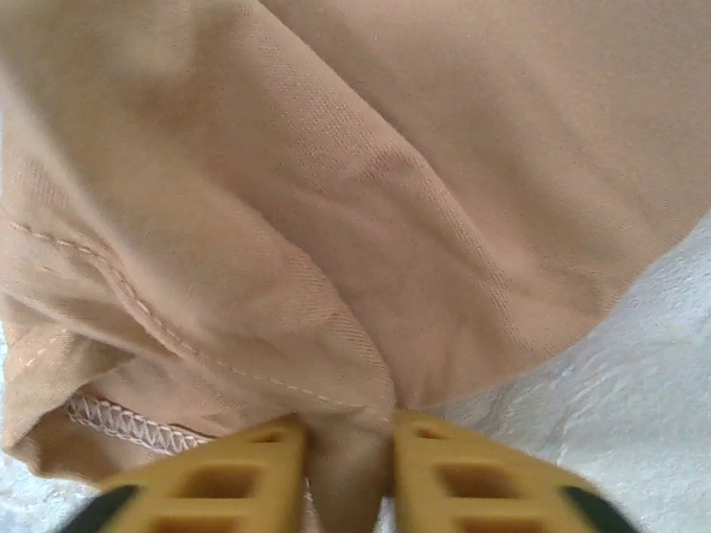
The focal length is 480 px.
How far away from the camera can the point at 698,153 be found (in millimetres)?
80

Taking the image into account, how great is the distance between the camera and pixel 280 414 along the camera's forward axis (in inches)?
3.43

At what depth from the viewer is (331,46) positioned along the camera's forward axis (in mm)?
79

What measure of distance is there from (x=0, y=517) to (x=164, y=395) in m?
0.068

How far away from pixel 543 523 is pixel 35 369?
90 mm

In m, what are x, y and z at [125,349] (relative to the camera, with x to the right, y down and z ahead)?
(-0.043, 0.016, 0.087)

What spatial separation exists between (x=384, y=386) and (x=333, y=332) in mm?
14

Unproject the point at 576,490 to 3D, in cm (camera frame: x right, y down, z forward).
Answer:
(3.0, 3.0, 6.4)

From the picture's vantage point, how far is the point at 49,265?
0.082m

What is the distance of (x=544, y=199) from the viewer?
83 mm

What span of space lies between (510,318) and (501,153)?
0.030 metres

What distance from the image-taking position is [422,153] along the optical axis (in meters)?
0.082

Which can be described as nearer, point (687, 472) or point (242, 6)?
point (242, 6)

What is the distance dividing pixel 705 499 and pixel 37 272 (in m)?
0.140

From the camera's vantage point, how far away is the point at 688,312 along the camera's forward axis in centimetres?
8.9

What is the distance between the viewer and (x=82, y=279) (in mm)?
82

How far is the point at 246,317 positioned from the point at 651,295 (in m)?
0.074

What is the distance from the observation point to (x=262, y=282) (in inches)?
3.10

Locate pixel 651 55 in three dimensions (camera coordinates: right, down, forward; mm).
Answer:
(48, -34, 76)
